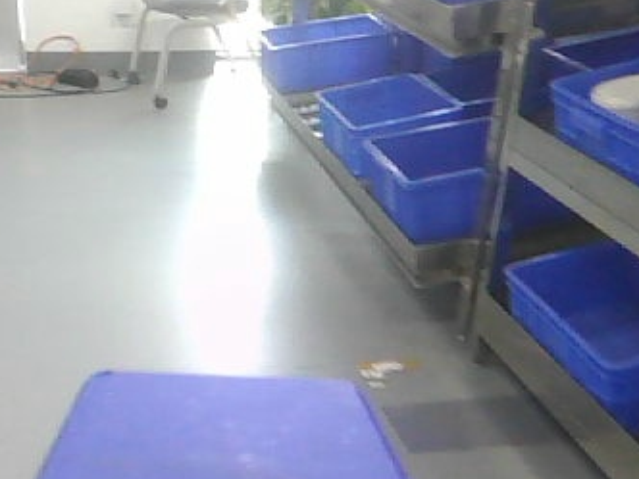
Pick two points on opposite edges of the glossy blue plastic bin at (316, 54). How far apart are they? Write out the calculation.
True size ≈ 44.3 cm
Edges: (263, 63), (392, 42)
Size in the image = √((392 - 263)² + (63 - 42)²) = 131 px
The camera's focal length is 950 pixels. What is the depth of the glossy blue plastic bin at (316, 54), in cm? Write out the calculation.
Distance = focal length · true size / size in the image = 950 · 44.3 / 131 = 321.3 cm
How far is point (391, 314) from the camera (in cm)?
229.4
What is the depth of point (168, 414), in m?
0.10
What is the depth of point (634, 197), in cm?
151.1
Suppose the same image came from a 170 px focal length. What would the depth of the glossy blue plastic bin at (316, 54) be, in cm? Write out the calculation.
Distance = focal length · true size / size in the image = 170 · 44.3 / 131 = 57.5 cm
